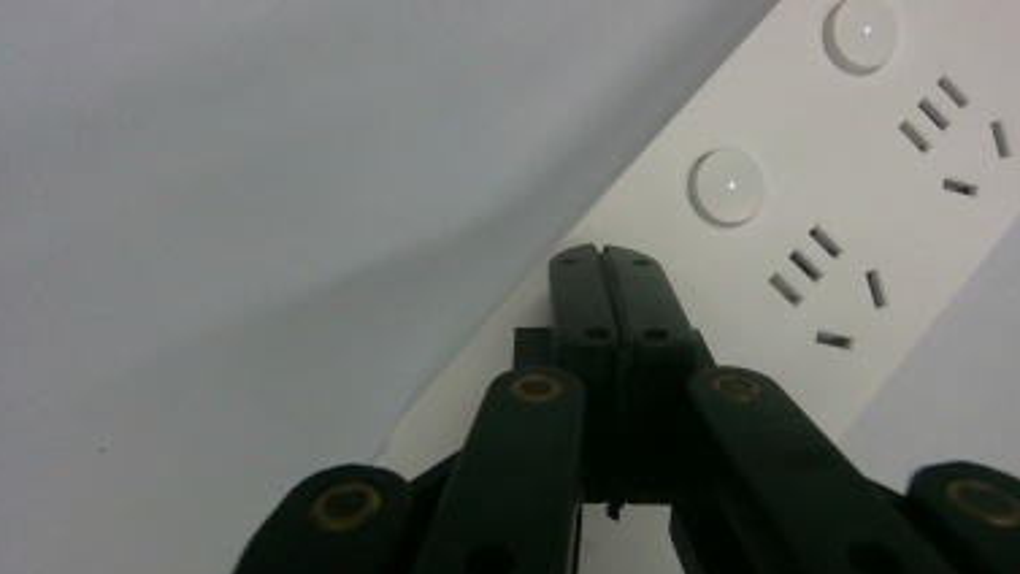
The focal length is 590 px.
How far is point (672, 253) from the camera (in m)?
0.114
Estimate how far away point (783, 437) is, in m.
0.068
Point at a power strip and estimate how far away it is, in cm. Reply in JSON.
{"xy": [902, 155], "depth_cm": 12.0}
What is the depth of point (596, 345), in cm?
8.0
